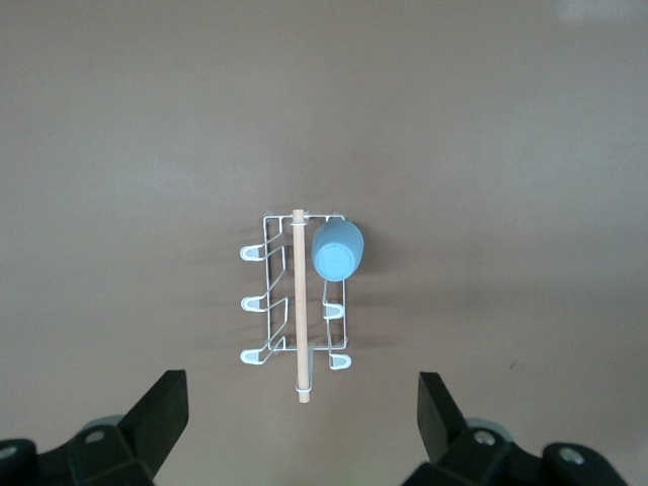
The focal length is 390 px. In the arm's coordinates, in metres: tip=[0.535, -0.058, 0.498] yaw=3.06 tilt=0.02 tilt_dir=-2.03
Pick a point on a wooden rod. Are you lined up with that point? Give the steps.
Wooden rod: at (298, 215)
Going straight down, the gripper lands at: (319, 262)
Error right in the image ≈ -0.021 m
Error up in the image ≈ 0.079 m
Image right, in the arm's axes = (cos(yaw), sin(yaw)) = (cos(3.06), sin(3.06)) = (-0.997, 0.082)
Image up, in the arm's axes = (-sin(yaw), cos(yaw)) = (-0.082, -0.997)
Move = error right × image right + error up × image up = -0.021 × (-0.997, 0.082) + 0.079 × (-0.082, -0.997) = (0.014, -0.080) m
Target = tip + move = (0.535, -0.058) + (0.014, -0.080) = (0.549, -0.138) m
Length of the move = √(0.014² + (-0.080)²) = 0.081 m
Lined up (within 0.02 m)? 0.081 ≥ 0.02, so no
